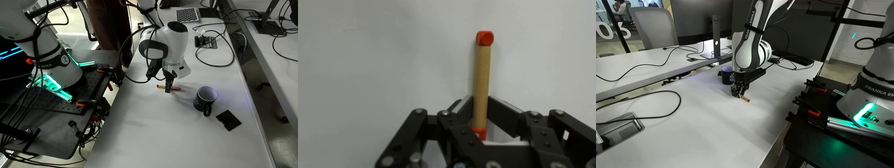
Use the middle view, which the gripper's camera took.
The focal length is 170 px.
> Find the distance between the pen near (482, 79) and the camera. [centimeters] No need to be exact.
About 15 centimeters from the camera.
